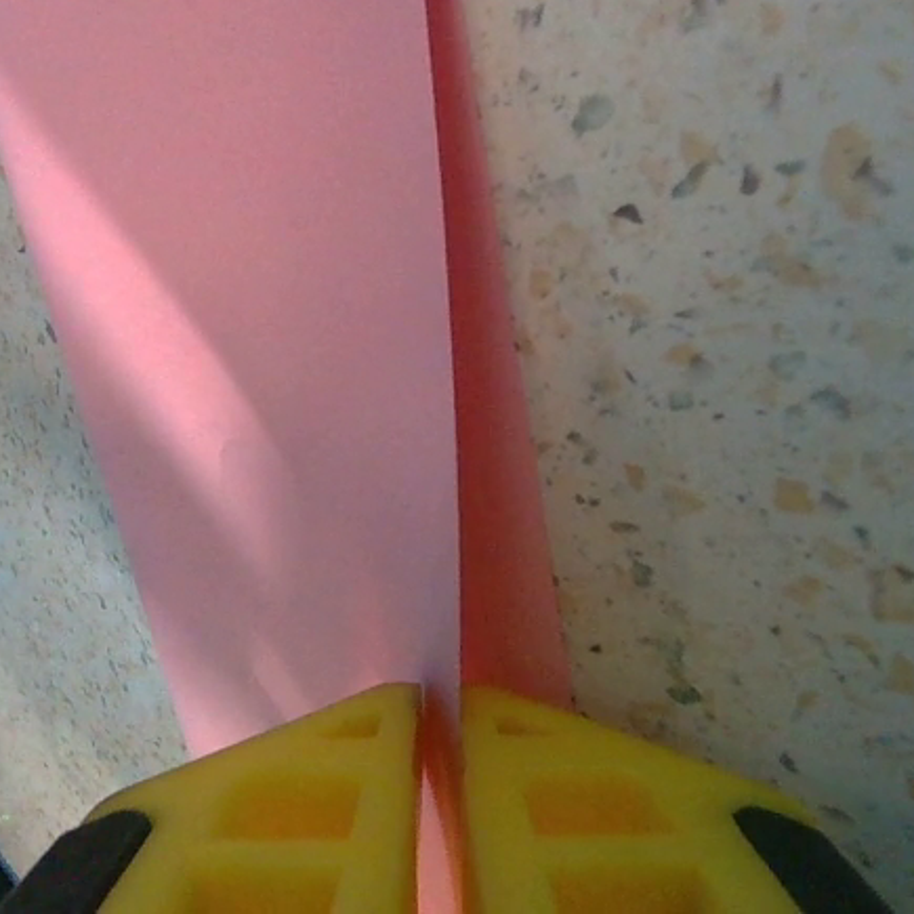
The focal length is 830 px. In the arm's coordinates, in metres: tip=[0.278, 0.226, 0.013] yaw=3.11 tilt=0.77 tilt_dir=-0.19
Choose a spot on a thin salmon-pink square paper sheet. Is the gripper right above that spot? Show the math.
Thin salmon-pink square paper sheet: at (232, 284)
Going straight down, the gripper lands at: (465, 702)
Error right in the image ~ -0.036 m
Error up in the image ~ 0.045 m
Image right, in the arm's axes = (cos(yaw), sin(yaw)) = (cos(3.11), sin(3.11)) = (-1.000, 0.032)
Image up, in the arm's axes = (-sin(yaw), cos(yaw)) = (-0.032, -1.000)
Move = error right * image right + error up * image up = -0.036 * (-1.000, 0.032) + 0.045 * (-0.032, -1.000) = (0.035, -0.046) m
New position = tip + move = (0.278, 0.226) + (0.035, -0.046) = (0.313, 0.180) m
Length of the move = sqrt(0.035**2 + (-0.046)**2) = 0.058 m
Lined up (within 0.02 m)? 0.058 >= 0.02, so no
